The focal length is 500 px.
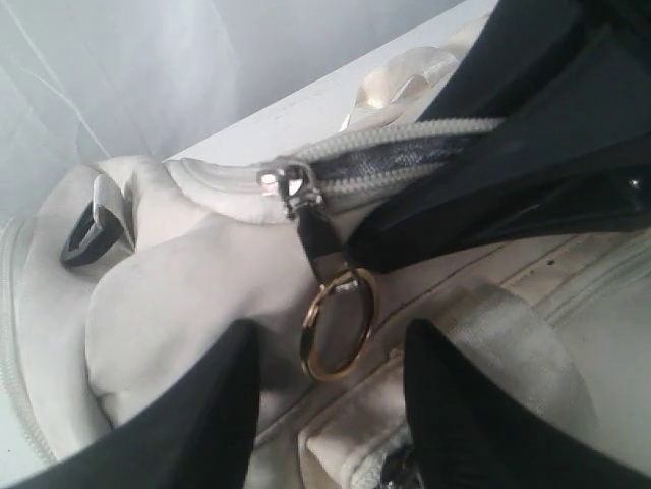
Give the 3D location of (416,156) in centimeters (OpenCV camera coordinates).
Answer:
(2.2, -1.6, 11.9)

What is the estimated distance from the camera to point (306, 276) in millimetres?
123

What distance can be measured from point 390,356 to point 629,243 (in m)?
0.105

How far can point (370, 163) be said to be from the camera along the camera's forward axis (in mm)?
118

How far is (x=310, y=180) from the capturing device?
0.113 metres

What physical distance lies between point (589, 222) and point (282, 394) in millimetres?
91

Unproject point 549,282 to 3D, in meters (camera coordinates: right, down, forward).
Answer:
(0.076, 0.020, 0.170)

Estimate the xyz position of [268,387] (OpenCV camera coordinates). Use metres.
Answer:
(-0.014, 0.041, 0.125)

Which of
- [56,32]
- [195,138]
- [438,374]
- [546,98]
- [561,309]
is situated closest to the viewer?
[438,374]

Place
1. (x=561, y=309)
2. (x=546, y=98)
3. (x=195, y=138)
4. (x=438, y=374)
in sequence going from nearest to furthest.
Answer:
(x=438, y=374) < (x=546, y=98) < (x=561, y=309) < (x=195, y=138)

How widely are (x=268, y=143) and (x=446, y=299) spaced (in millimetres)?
497

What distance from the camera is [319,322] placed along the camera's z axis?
4.95 inches

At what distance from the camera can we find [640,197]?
0.409ft

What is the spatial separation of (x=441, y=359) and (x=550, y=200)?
0.062 m

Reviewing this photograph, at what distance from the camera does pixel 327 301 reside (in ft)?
0.412

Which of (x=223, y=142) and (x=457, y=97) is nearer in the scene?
(x=457, y=97)

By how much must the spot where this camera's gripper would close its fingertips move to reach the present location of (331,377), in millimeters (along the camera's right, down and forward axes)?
(0, 8, 9)

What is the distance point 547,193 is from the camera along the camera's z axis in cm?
13.1

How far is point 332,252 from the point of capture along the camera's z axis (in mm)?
122

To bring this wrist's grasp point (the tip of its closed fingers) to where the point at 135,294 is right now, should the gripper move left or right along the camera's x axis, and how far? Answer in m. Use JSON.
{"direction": "left", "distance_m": 0.051}

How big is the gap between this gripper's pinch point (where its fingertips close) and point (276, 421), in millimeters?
24

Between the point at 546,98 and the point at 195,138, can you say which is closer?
the point at 546,98

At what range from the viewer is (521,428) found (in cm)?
7.3

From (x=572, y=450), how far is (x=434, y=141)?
7.1 centimetres

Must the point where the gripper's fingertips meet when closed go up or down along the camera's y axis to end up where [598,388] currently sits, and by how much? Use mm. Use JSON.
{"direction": "down", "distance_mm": 32}

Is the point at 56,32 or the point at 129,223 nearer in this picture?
the point at 129,223

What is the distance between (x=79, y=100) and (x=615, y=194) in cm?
65.3
